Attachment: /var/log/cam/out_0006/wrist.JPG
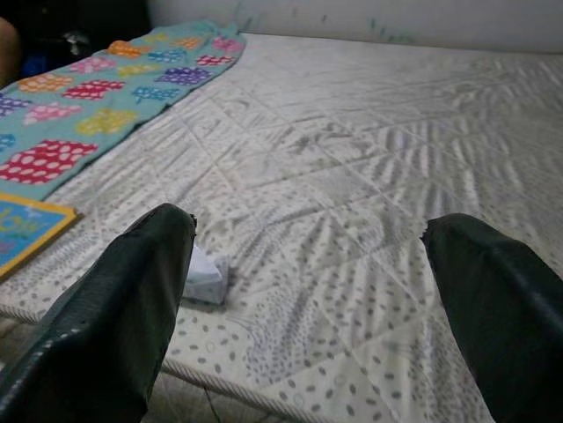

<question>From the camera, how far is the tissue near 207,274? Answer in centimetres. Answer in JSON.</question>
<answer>{"result_cm": 37.5}</answer>
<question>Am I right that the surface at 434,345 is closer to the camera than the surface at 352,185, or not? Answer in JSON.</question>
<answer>{"result": true}</answer>
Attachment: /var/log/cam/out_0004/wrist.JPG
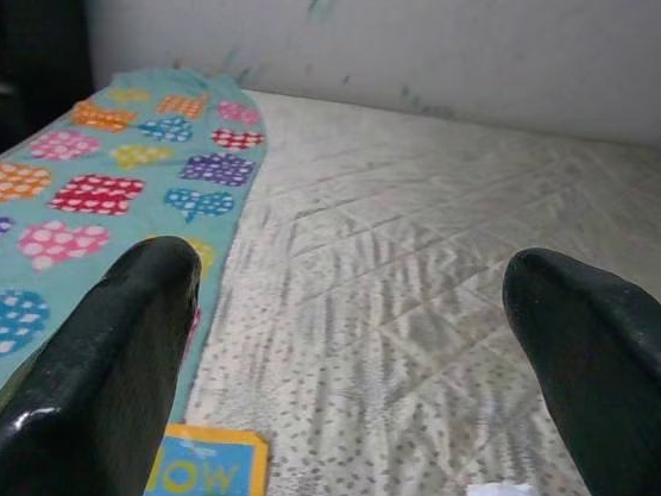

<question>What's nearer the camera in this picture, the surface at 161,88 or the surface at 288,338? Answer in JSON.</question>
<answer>{"result": "surface at 288,338"}</answer>
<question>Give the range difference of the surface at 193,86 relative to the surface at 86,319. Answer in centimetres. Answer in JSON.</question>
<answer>{"result_cm": 126.9}</answer>
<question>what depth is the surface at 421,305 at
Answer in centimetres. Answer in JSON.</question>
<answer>{"result_cm": 71.9}</answer>
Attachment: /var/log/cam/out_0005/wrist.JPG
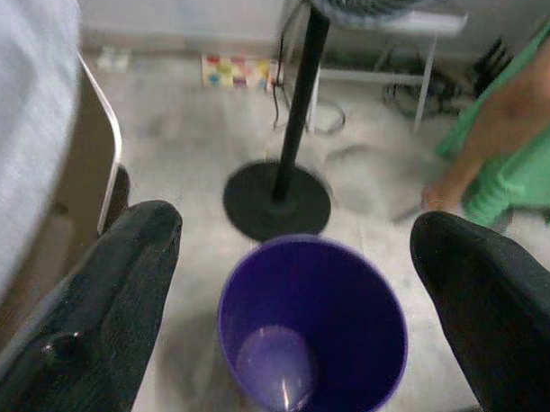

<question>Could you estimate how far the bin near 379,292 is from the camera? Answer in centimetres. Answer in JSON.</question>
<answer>{"result_cm": 56.9}</answer>
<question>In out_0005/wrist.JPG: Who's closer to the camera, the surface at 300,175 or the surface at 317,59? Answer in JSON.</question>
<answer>{"result": "surface at 317,59"}</answer>
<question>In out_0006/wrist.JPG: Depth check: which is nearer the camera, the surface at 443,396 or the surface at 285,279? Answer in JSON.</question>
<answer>{"result": "surface at 443,396"}</answer>
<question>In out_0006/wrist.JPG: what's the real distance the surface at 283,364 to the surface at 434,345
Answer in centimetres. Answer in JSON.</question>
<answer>{"result_cm": 14.9}</answer>
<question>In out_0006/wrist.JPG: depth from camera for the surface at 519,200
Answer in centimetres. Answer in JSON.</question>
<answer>{"result_cm": 55.3}</answer>
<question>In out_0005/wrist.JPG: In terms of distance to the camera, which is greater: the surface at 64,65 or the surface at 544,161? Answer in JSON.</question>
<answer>{"result": "surface at 544,161"}</answer>
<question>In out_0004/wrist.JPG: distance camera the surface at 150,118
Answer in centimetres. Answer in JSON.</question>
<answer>{"result_cm": 113.3}</answer>
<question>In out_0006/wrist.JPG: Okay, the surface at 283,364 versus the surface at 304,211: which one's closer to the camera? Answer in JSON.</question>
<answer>{"result": "surface at 283,364"}</answer>
